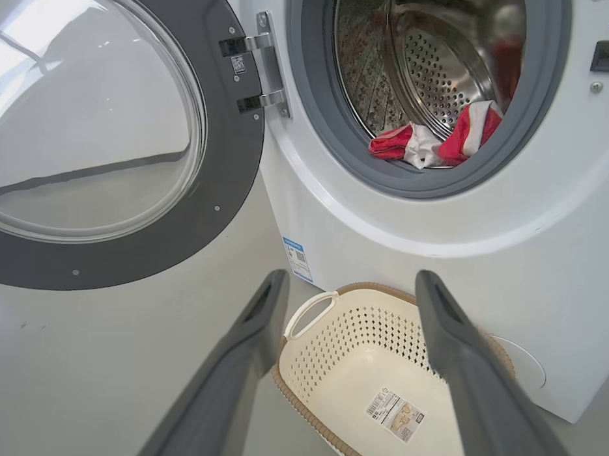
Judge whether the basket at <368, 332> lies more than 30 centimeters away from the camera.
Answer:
yes
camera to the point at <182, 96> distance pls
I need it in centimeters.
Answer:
45.4 centimeters
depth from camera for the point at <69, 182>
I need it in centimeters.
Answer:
45.1 centimeters
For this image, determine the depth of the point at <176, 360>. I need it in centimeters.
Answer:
68.3 centimeters
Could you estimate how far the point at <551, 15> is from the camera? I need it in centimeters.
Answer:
23.6 centimeters
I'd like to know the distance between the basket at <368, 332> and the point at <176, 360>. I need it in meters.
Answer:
0.412 meters
